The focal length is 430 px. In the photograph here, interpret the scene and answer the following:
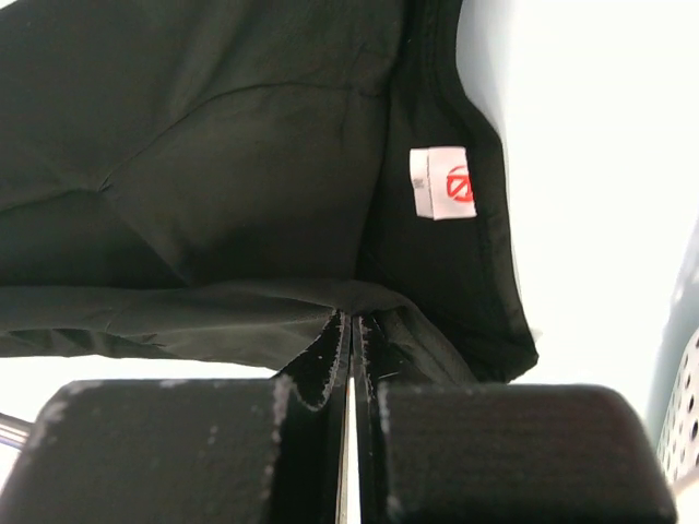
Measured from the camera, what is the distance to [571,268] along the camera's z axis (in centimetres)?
18.7

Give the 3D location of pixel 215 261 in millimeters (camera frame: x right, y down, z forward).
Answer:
(-66, -3, 214)

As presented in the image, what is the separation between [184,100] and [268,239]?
70 millimetres

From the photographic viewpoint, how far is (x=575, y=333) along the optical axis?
204 millimetres

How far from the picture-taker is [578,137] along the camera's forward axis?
15.8 centimetres

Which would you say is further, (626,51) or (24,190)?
(24,190)

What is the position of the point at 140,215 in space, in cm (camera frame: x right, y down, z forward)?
(-10.3, -2.6, 20.9)

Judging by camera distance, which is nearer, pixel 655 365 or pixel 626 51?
pixel 626 51

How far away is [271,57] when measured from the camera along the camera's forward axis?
5.95 inches

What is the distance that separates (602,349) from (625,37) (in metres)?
0.141

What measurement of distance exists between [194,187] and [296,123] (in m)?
0.061

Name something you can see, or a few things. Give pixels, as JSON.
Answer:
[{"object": "small white neck label", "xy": [442, 183]}]

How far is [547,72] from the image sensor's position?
0.150 metres

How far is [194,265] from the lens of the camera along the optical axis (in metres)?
0.217

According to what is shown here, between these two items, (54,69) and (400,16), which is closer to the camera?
(400,16)

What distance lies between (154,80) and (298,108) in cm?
6.5

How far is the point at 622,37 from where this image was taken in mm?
138

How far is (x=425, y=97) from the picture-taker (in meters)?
0.146
